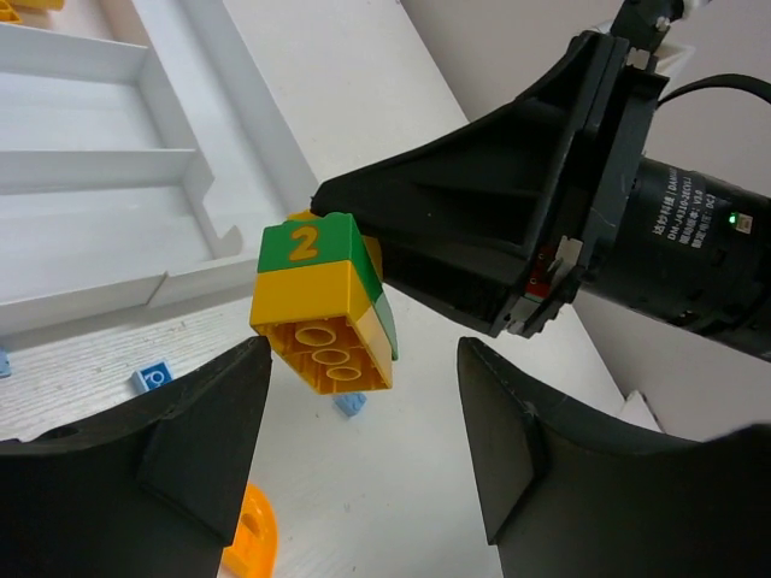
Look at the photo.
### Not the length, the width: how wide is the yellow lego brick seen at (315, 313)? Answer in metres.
0.036

